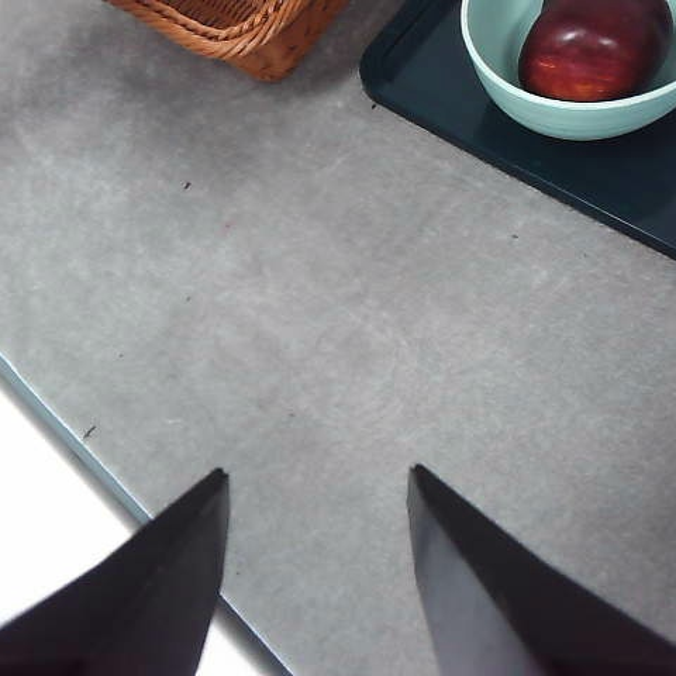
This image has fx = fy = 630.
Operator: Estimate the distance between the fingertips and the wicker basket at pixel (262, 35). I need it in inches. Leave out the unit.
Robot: 11.2
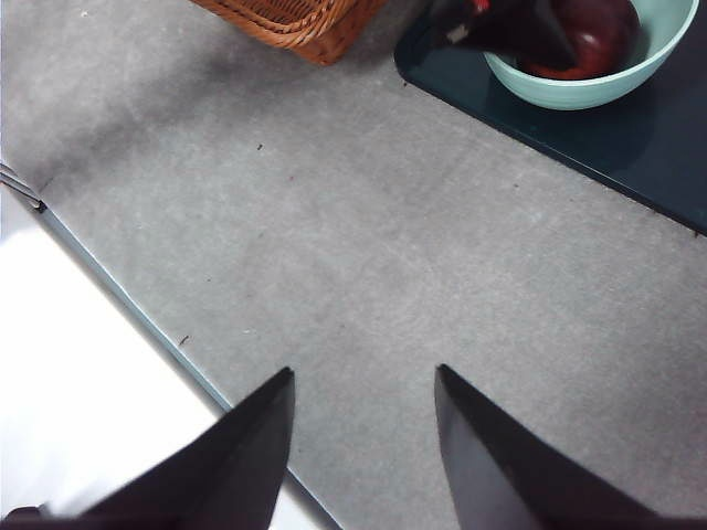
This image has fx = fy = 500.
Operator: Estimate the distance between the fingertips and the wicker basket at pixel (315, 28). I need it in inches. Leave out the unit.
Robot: 11.2
